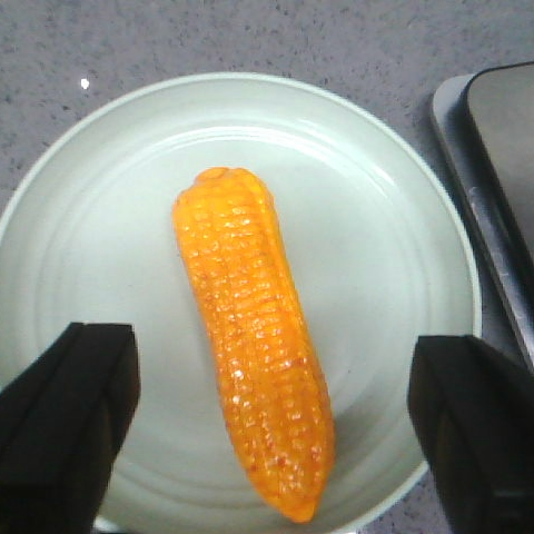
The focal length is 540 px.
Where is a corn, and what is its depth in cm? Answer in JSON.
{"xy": [268, 372], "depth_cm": 20.1}
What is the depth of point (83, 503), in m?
0.079
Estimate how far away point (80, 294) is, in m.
0.232
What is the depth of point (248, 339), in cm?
20.5
